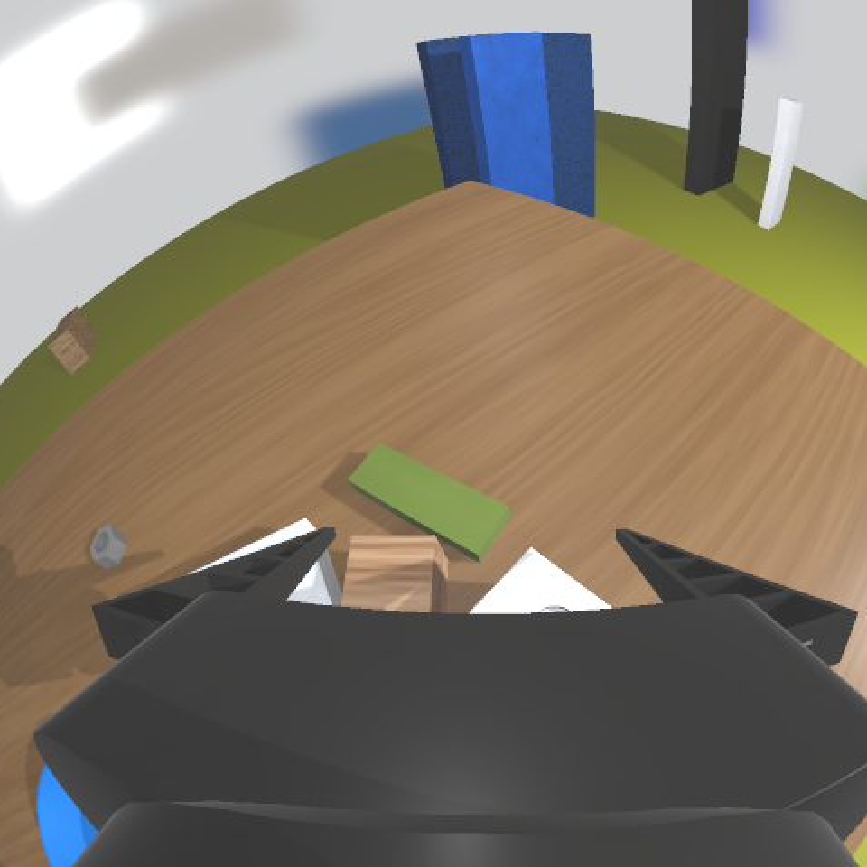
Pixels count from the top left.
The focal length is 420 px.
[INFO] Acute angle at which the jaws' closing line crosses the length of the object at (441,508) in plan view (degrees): 32
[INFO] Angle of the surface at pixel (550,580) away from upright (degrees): 90
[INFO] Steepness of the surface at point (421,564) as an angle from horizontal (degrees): 0
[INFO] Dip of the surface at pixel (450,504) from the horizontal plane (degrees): 0
